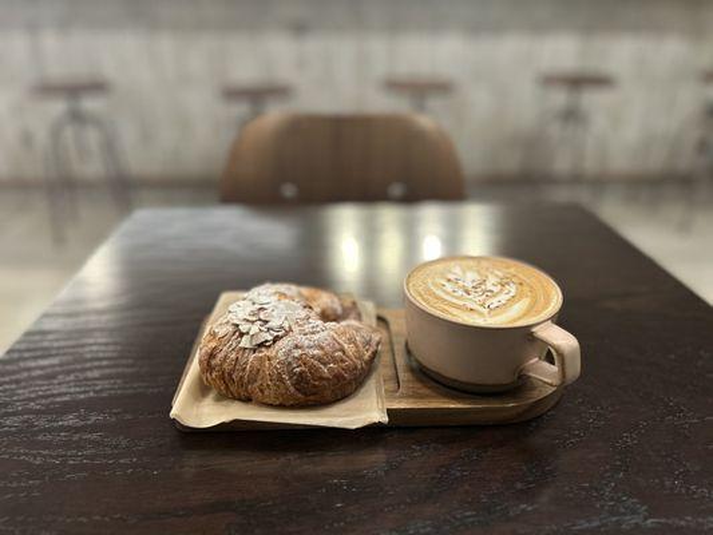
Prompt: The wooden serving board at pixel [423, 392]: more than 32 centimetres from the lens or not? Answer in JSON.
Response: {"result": true}

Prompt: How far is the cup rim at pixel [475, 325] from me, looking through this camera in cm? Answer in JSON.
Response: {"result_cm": 66.9}

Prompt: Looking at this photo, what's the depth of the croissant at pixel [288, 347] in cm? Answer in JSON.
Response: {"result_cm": 67.7}

